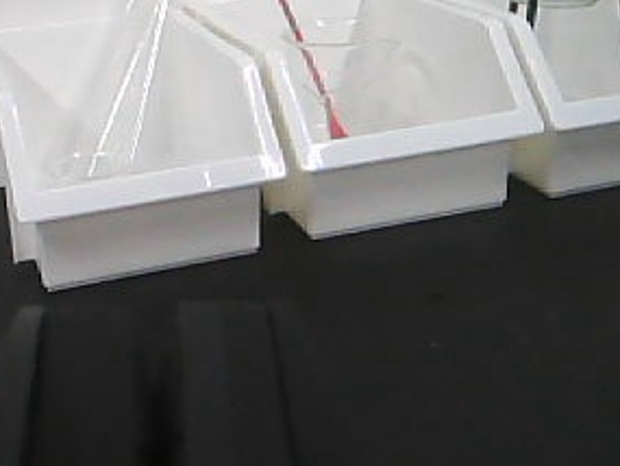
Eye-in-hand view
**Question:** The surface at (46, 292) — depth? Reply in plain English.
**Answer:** Relative to the camera, the surface at (46, 292) sits at a depth of 60.6 cm.

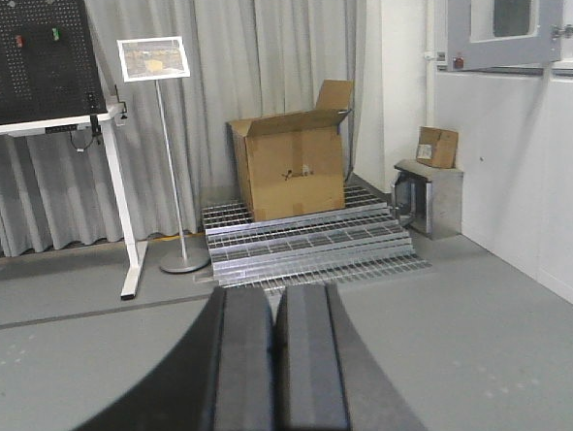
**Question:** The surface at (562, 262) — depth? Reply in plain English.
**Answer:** Relative to the camera, the surface at (562, 262) sits at a depth of 192.1 cm.

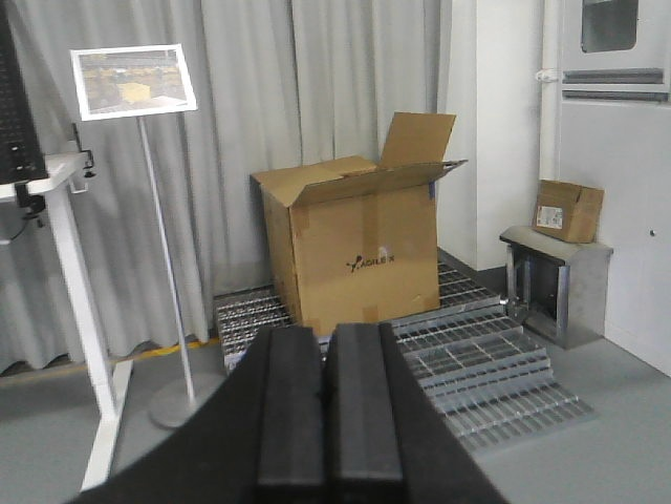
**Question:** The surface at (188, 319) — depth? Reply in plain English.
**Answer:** Relative to the camera, the surface at (188, 319) sits at a depth of 206.8 cm.

